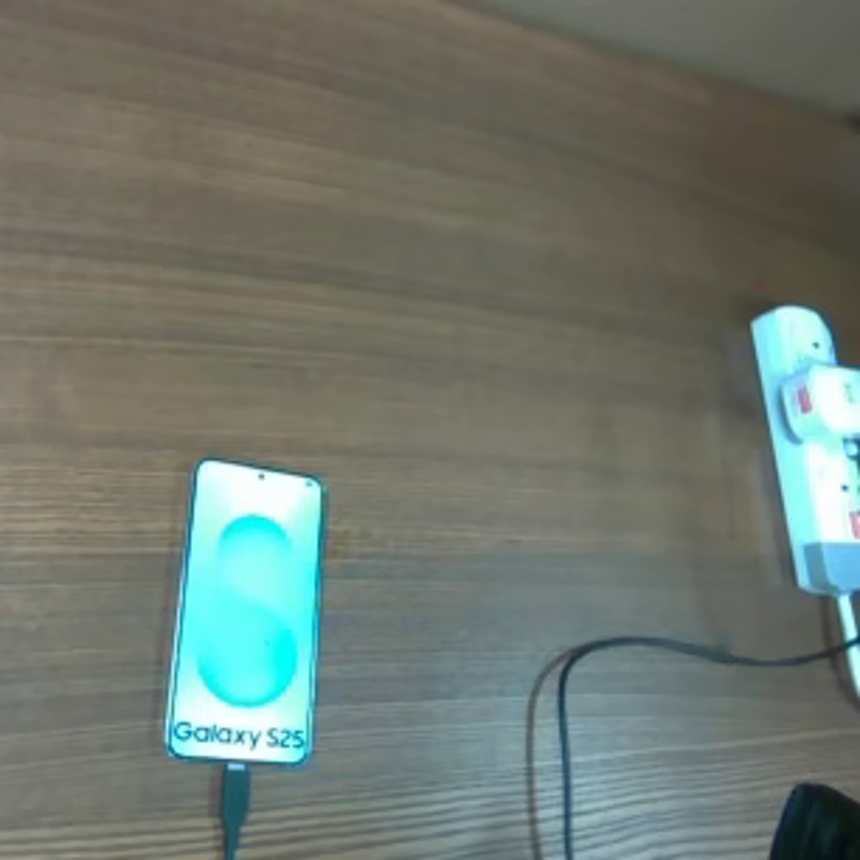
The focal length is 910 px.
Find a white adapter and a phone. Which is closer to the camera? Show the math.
White adapter: at (827, 411), depth ≈ 59.7 cm
Phone: at (251, 560), depth ≈ 45.0 cm
Comparison: 45.0 < 59.7
Answer: phone
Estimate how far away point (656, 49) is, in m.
0.687
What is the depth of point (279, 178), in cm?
52.2
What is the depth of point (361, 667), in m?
0.469
